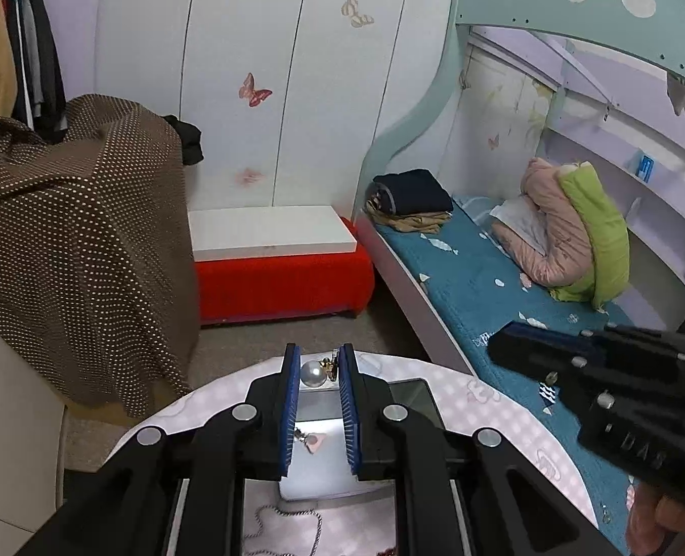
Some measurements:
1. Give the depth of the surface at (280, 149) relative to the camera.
1.152 m
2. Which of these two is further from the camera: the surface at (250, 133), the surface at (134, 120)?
the surface at (250, 133)
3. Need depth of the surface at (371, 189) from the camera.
1.298 m
